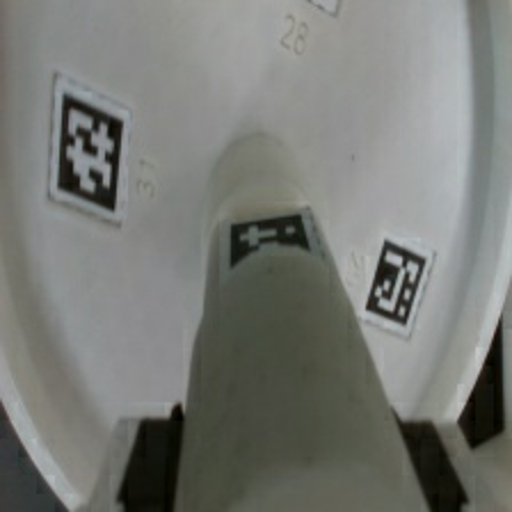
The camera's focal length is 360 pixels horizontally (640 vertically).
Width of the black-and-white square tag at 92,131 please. About 1.0 inches, judging by the image.
